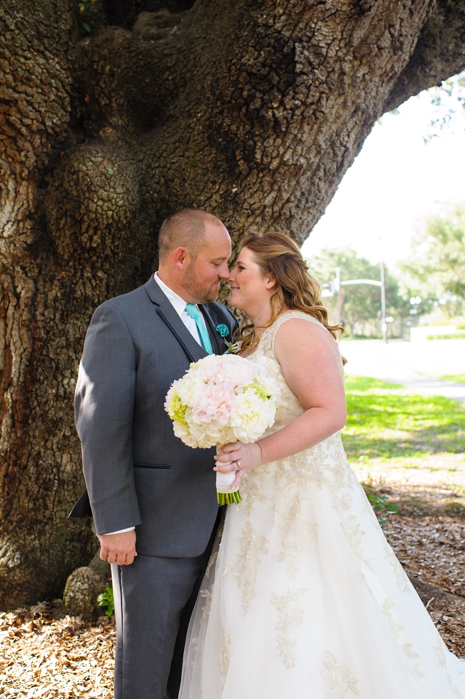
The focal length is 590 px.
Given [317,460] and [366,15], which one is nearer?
[317,460]

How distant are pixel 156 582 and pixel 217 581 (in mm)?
281

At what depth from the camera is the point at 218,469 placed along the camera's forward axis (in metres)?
2.42

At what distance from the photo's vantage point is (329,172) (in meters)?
4.21

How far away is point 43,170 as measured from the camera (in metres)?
4.13

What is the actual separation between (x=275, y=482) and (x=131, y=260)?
2.13 metres

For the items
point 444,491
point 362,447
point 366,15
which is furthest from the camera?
point 362,447

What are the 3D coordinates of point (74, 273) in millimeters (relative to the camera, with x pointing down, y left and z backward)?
(-531, 1101, -4142)

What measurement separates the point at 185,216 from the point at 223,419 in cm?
136

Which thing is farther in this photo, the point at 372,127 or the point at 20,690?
the point at 372,127

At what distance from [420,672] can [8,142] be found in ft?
12.9

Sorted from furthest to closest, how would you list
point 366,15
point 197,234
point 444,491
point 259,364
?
point 444,491
point 366,15
point 197,234
point 259,364

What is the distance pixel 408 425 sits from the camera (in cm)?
1201

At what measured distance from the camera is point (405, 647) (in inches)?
102

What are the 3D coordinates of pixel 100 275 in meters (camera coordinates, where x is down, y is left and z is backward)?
(-0.52, 0.92, -4.15)

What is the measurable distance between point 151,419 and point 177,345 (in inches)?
14.8

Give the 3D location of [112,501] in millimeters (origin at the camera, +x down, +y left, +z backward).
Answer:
(679, 533, -2639)

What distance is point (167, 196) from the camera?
13.7 feet

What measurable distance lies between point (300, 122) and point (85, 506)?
2.73m

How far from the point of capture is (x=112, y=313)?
2.79 metres

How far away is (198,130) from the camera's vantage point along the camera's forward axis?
4080 millimetres

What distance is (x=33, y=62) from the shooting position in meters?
3.99

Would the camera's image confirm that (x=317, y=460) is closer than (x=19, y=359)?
Yes
